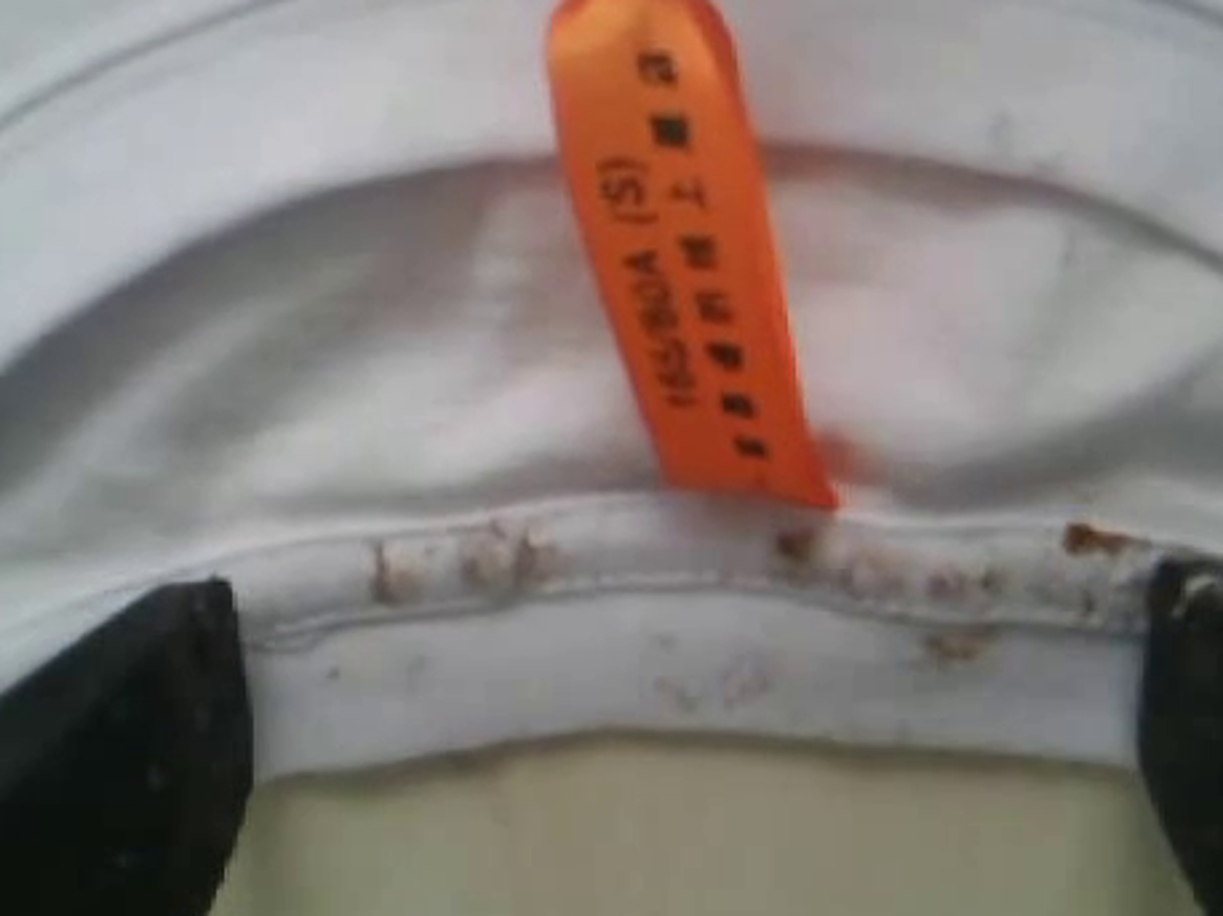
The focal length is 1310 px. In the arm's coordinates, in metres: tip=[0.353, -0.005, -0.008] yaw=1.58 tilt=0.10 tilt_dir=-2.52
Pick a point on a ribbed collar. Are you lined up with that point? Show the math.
Ribbed collar: pixel (708, 658)
Spot straight below the gripper: (695, 640)
Error right in the image ≈ 0.001 m
Error up in the image ≈ -0.002 m
Image right, in the arm's axes = (cos(yaw), sin(yaw)) = (cos(1.58), sin(1.58)) = (-0.009, 1.000)
Image up, in the arm's axes = (-sin(yaw), cos(yaw)) = (-1.000, -0.009)
Move = error right × image right + error up × image up = 0.001 × (-0.009, 1.000) + (-0.002) × (-1.000, -0.009) = (0.002, 0.001) m
Target = tip + move = (0.353, -0.005) + (0.002, 0.001) = (0.355, -0.004) m
Distance to move = √(0.002² + 0.001²) = 0.002 m
Lined up (within 0.02 m)? 0.002 < 0.02, so yes
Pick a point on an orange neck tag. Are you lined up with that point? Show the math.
Orange neck tag: pixel (682, 247)
Spot straight below the gripper: (695, 640)
Error right in the image ≈ -0.002 m
Error up in the image ≈ 0.041 m
Image right, in the arm's axes = (cos(yaw), sin(yaw)) = (cos(1.58), sin(1.58)) = (-0.009, 1.000)
Image up, in the arm's axes = (-sin(yaw), cos(yaw)) = (-1.000, -0.009)
Move = error right × image right + error up × image up = -0.002 × (-0.009, 1.000) + 0.041 × (-1.000, -0.009) = (-0.041, -0.002) m
Target = tip + move = (0.353, -0.005) + (-0.041, -0.002) = (0.312, -0.007) m
Distance to move = √((-0.041)² + (-0.002)²) = 0.041 m
Lined up (within 0.02 m)? 0.041 ≥ 0.02, so no
